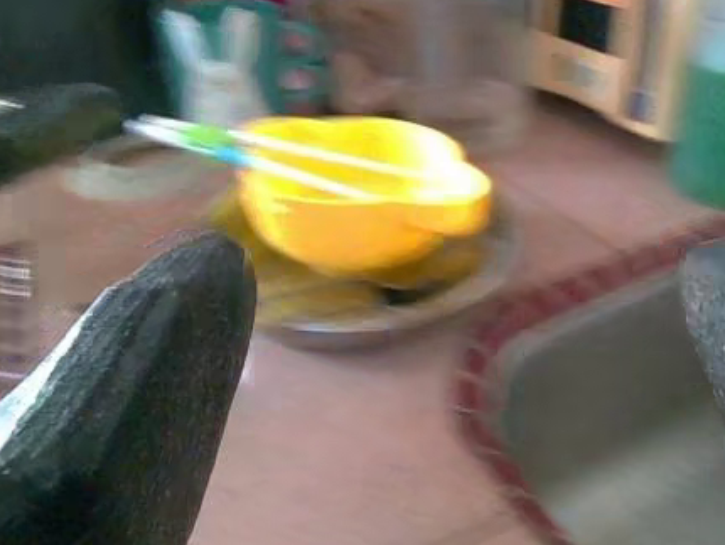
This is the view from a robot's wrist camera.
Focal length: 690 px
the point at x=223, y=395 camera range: 9.1 cm
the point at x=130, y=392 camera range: 6.6 cm
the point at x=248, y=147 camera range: 34.7 cm
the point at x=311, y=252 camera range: 31.6 cm
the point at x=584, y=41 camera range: 44.1 cm
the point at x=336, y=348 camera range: 30.0 cm
